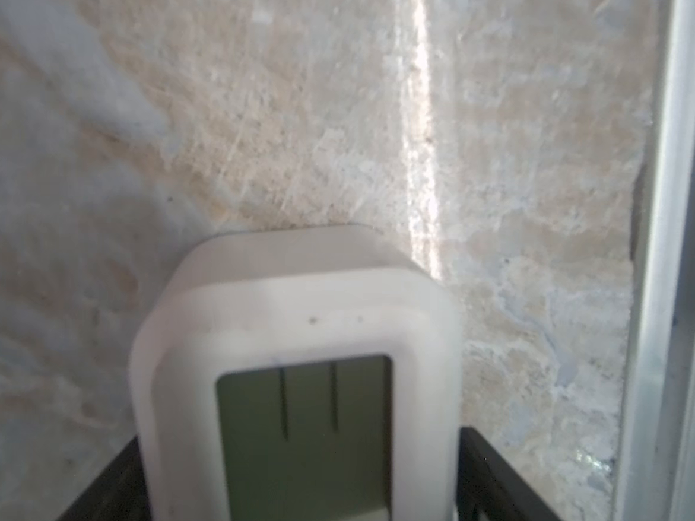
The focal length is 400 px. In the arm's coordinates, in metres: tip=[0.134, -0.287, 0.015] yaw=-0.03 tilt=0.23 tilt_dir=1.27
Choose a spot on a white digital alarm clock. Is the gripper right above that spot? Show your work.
White digital alarm clock: pixel (292, 297)
Going straight down, the gripper lands at: (318, 441)
Error right in the picture ≈ -0.005 m
Error up in the picture ≈ 0.047 m
Picture right, in the arm's axes = (cos(yaw), sin(yaw)) = (cos(-0.03), sin(-0.03)) = (1.000, -0.030)
Picture up, in the arm's axes = (-sin(yaw), cos(yaw)) = (0.030, 1.000)
Move = error right × picture right + error up × picture up = -0.005 × (1.000, -0.030) + 0.047 × (0.030, 1.000) = (-0.004, 0.047) m
Target = tip + move = (0.134, -0.287) + (-0.004, 0.047) = (0.130, -0.240) m
Distance to move = √((-0.004)² + 0.047²) = 0.047 m
Lined up (within 0.02 m)? 0.047 ≥ 0.02, so no
